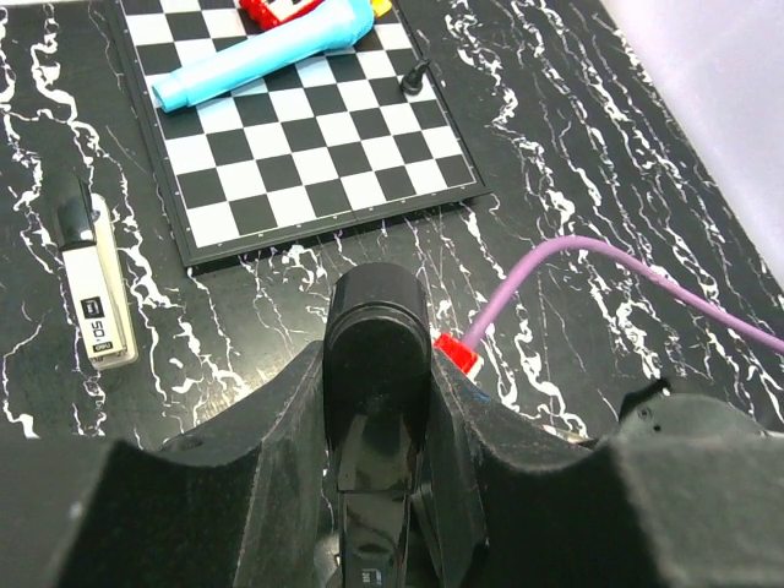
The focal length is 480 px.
object length the stapler located at 80,217 (cm) = 15.5
the stapler located at 80,217 range from camera (cm) = 35.3
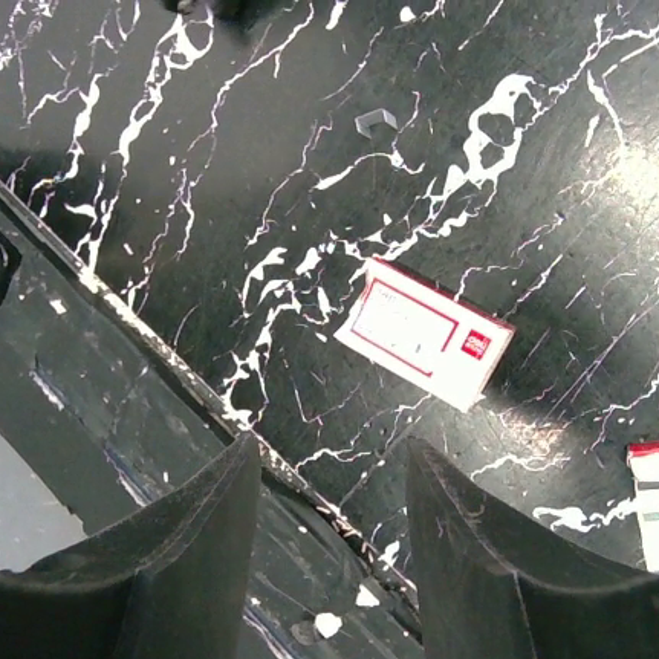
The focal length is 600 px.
object length the small box located at 409,327 (cm) = 6.5
the small box located at 409,327 range from camera (cm) = 25.5
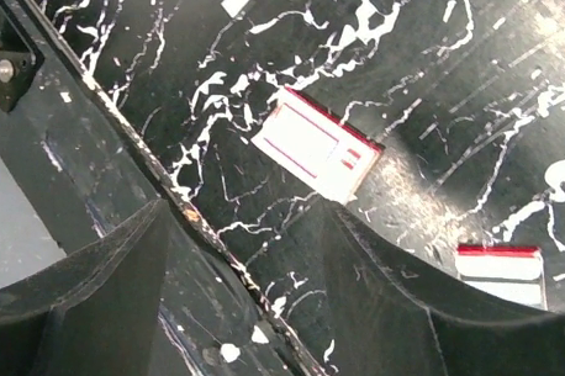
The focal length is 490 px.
object length the white-and-red box located at 320,149 (cm) = 6.6
the white-and-red box located at 320,149 range from camera (cm) = 27.6
